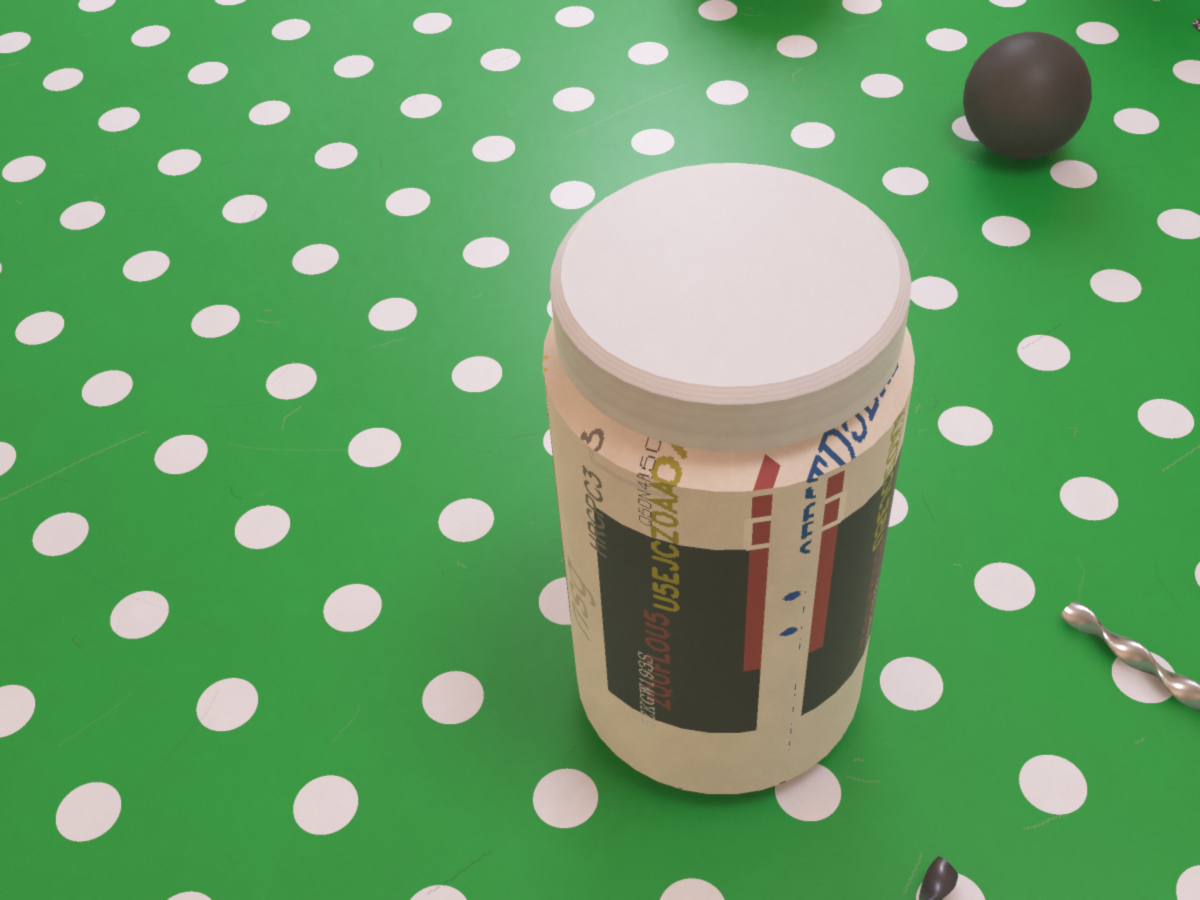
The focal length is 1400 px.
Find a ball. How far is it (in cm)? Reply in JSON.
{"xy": [1027, 95], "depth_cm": 43.3}
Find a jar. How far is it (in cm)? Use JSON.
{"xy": [725, 464], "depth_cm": 23.1}
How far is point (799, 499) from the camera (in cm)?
23.5
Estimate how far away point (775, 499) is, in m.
0.23
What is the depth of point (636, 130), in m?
0.48
